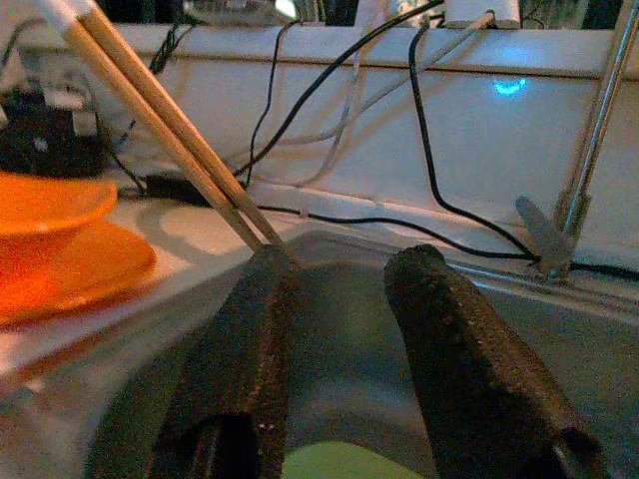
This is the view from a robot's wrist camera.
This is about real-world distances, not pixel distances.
How far is the spot at pixel (58, 121) located from the spot at pixel (613, 111)? Reply in plain English.
=> Measured point to point, the spot at pixel (58, 121) and the spot at pixel (613, 111) are 711 mm apart.
How far is the spot at pixel (187, 245) located from the spot at pixel (485, 405)? Reply in plain English.
=> Measured point to point, the spot at pixel (187, 245) and the spot at pixel (485, 405) are 378 mm apart.
How far is the spot at pixel (201, 365) located from the spot at pixel (184, 328)? Reply in plain English.
=> Measured point to point, the spot at pixel (201, 365) and the spot at pixel (184, 328) are 221 mm apart.
I want to know how far the spot at pixel (184, 328) is from the camera. Reply in plain English.
=> The range from the camera to the spot at pixel (184, 328) is 269 mm.
Depth to the spot at pixel (201, 365), please. Reply in plain English.
=> The image puts the spot at pixel (201, 365) at a depth of 65 mm.
Give me the range from the camera to the spot at pixel (613, 111). Reply in plain English.
=> The z-distance from the camera to the spot at pixel (613, 111) is 381 mm.
